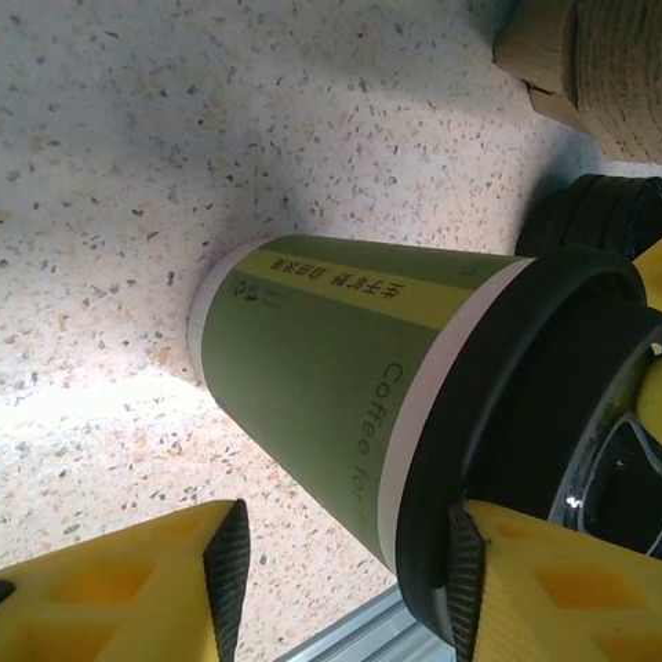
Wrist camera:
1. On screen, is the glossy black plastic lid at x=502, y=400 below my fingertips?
no
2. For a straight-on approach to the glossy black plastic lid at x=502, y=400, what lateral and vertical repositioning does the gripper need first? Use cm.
2.7 cm right; 1.9 cm up
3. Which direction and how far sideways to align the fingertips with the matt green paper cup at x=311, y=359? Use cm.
0.8 cm left
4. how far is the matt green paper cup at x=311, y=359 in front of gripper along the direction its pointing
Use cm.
around 3.8 cm
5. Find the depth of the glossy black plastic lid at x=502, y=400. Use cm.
around 9.3 cm
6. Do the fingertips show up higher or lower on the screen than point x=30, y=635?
higher
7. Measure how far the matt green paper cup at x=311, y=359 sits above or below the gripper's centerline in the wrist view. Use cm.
1.2 cm up
